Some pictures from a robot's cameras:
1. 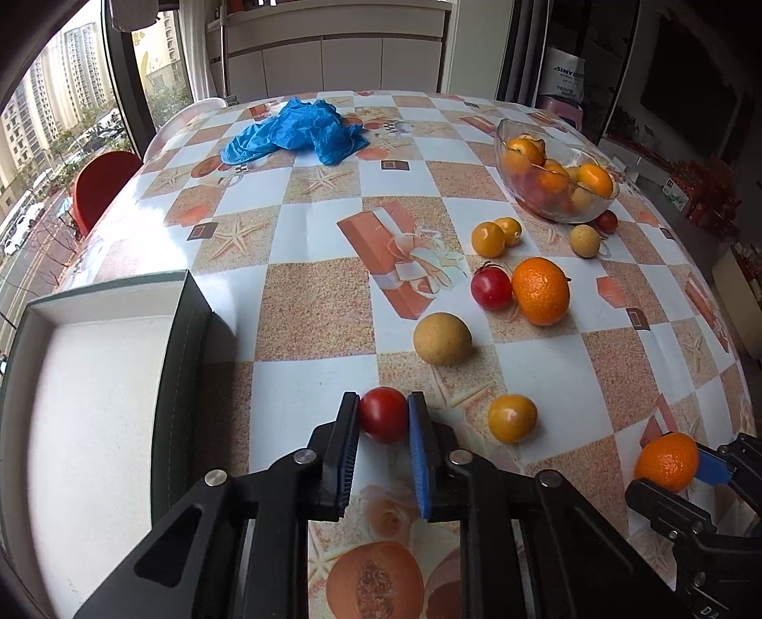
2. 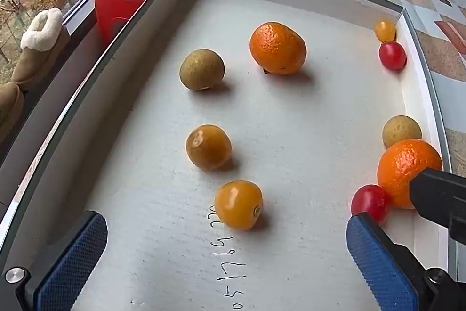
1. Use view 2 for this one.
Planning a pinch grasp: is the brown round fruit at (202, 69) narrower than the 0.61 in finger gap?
no
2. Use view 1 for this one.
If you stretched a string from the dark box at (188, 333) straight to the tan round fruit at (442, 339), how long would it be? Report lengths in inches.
The direct distance between the dark box at (188, 333) and the tan round fruit at (442, 339) works out to 4.7 in.
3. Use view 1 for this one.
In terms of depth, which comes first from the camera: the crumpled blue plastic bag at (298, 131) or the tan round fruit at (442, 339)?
Checking the crumpled blue plastic bag at (298, 131) against the tan round fruit at (442, 339), the one with less depth is the tan round fruit.
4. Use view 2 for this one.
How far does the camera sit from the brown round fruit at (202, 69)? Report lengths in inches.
From where the picture was taken, the brown round fruit at (202, 69) is about 6.5 in away.
